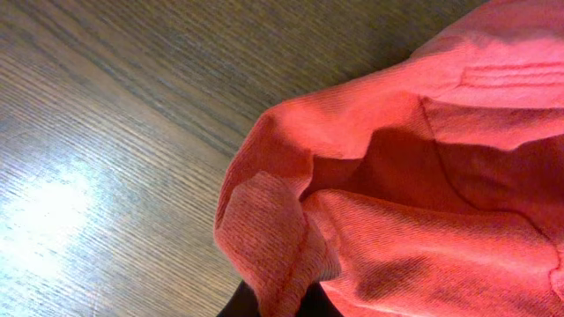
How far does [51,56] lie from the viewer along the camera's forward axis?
5.10 inches

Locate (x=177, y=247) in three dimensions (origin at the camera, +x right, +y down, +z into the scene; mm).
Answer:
(-54, 45, 144)

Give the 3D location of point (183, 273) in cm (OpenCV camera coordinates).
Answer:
(-5.1, 5.9, 14.6)

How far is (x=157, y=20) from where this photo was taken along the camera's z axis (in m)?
0.123

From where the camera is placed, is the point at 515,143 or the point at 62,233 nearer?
the point at 515,143

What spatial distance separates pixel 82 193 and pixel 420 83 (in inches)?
6.51

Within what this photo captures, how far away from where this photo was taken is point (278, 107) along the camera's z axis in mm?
120

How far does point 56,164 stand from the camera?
0.457ft

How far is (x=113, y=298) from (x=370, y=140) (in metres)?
0.157

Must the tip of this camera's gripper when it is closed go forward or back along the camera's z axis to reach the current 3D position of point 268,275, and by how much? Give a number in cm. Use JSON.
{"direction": "back", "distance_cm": 2.4}

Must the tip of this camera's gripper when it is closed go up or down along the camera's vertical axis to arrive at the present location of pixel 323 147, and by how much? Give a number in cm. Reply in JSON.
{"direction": "up", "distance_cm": 3.9}

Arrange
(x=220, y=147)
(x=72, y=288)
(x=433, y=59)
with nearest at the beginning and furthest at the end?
(x=433, y=59) → (x=220, y=147) → (x=72, y=288)

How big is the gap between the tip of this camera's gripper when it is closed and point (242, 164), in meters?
0.040

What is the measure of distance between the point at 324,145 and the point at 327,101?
2.0 centimetres

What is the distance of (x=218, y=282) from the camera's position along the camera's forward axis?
0.479ft

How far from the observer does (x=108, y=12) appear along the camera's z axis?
0.408ft

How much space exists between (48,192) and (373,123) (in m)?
0.162

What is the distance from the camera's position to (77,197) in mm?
142

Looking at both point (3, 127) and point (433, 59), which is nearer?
point (433, 59)

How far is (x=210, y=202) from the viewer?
13.8 cm

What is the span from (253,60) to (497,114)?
107 millimetres

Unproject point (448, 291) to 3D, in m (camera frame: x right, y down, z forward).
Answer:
(0.076, 0.061, 0.132)

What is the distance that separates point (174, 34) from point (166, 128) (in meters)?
0.041

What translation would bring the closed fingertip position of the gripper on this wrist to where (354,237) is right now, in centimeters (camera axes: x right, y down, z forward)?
(3.3, 0.1, 3.3)

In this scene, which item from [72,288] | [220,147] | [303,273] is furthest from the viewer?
[72,288]

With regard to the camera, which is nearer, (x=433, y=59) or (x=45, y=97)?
(x=433, y=59)

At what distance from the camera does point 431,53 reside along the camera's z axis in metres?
0.109
